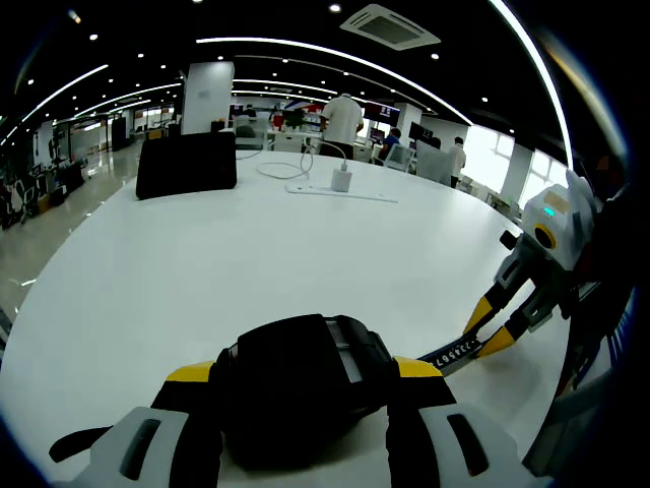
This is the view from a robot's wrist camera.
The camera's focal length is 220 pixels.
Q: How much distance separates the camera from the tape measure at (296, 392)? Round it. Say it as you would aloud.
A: Six centimetres.
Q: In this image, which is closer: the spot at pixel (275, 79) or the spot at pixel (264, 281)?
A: The spot at pixel (264, 281).
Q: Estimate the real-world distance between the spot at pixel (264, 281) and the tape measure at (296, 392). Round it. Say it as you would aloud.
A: Seventeen centimetres.
